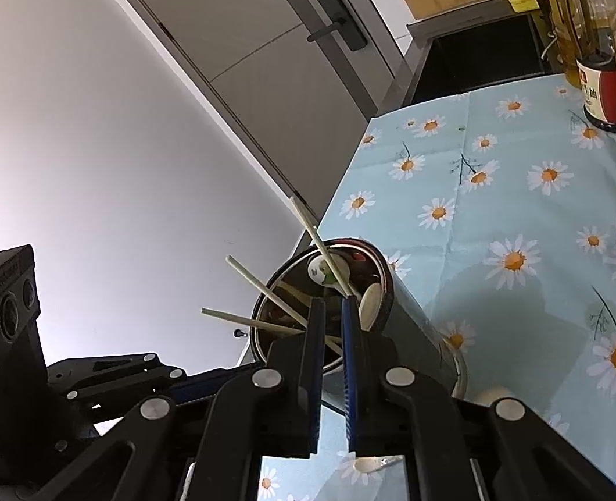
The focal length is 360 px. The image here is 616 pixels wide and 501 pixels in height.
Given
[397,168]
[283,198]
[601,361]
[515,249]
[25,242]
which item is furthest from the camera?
[283,198]

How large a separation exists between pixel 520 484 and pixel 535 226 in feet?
1.196

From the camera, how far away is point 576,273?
0.273m

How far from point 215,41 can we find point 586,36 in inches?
54.51

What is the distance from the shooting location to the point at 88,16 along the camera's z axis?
43.24 inches

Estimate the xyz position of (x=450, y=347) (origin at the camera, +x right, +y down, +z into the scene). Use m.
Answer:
(0.134, 0.094, 0.314)

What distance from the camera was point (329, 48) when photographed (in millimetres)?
1129

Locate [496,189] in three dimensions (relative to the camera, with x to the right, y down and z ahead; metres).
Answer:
(0.238, -0.074, 0.402)

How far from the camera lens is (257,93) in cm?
144.3

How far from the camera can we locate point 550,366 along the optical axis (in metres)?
0.243

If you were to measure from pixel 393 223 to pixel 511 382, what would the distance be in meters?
0.275

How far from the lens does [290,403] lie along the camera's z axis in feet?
0.265

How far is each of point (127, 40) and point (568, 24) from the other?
1.652 m

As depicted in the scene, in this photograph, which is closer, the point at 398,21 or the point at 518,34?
the point at 518,34

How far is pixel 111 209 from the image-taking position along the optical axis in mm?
1289

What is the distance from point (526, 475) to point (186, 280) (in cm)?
161.8

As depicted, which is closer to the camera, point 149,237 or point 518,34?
point 518,34

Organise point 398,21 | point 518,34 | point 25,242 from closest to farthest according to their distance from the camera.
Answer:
point 518,34, point 398,21, point 25,242

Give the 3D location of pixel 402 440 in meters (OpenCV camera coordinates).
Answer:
(0.020, 0.043, 0.070)

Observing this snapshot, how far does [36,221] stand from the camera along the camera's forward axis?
3.452ft

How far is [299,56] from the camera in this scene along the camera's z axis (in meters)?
1.212

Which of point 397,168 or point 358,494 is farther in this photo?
point 397,168

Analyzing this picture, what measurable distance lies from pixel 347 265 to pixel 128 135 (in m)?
1.417
